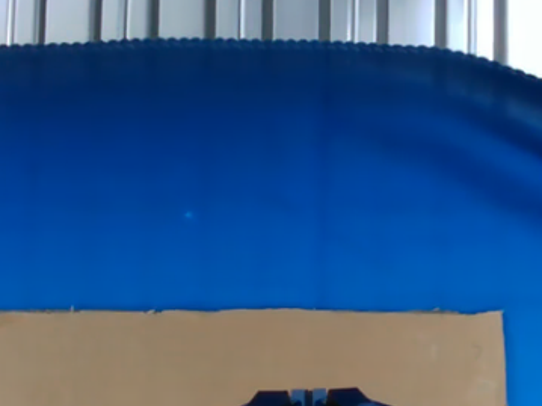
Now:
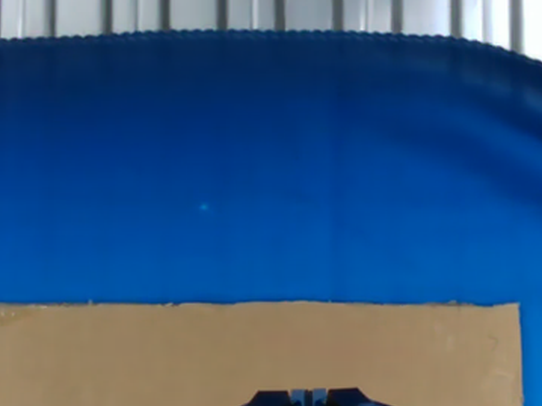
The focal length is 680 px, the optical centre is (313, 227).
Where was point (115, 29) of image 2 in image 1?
[103, 37]
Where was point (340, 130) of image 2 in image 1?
[326, 139]
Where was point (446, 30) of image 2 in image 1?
[430, 41]
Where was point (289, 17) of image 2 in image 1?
[276, 27]
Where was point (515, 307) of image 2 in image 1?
[499, 314]
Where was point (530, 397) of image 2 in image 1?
[514, 405]
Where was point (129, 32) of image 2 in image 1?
[116, 40]
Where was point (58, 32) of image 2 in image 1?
[46, 40]
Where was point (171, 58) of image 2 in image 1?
[158, 66]
